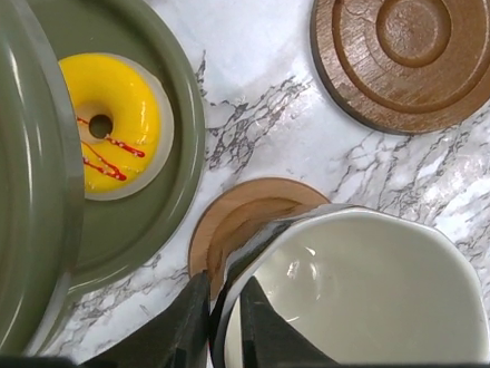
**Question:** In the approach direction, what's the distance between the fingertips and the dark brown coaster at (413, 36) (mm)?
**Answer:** Approx. 146 mm

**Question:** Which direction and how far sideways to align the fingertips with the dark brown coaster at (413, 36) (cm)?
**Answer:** Right 9.6 cm

